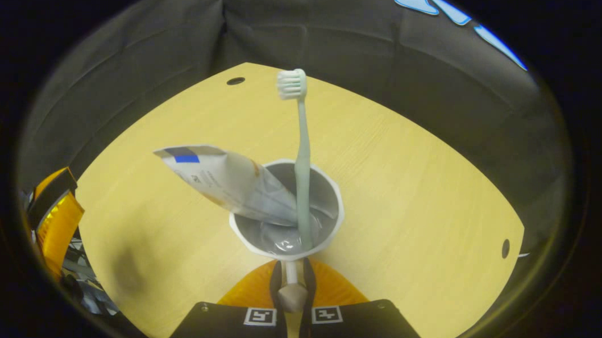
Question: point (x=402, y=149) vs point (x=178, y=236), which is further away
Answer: Point (x=402, y=149)

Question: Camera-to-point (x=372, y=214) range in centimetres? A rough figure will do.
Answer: 22 cm

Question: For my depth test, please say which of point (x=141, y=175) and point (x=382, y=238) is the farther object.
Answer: Point (x=141, y=175)

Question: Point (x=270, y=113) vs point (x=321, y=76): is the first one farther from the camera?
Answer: No

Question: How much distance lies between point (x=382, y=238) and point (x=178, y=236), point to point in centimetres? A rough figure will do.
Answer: 26 cm

